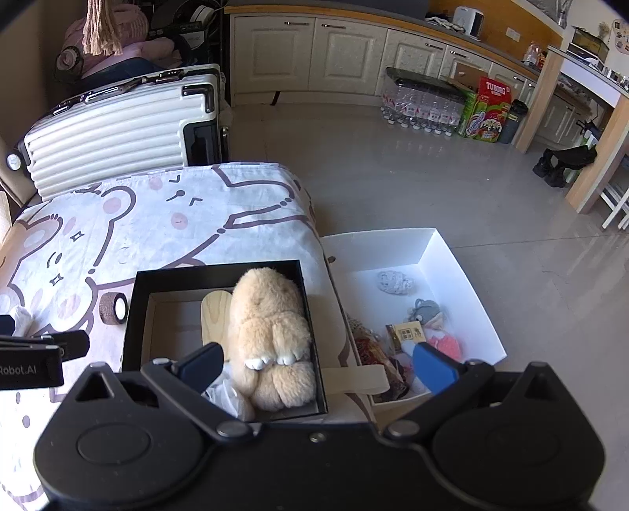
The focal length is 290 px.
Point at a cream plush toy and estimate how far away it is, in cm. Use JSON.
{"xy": [267, 318], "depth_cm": 27.4}
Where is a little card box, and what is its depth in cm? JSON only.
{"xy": [409, 334], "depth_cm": 51.5}
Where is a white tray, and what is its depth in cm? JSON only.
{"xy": [432, 251], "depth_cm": 57.2}
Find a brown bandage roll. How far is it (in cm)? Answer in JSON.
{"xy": [112, 309], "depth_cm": 27.6}
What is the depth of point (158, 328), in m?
0.299
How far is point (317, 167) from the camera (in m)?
0.839
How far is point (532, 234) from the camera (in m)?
0.790
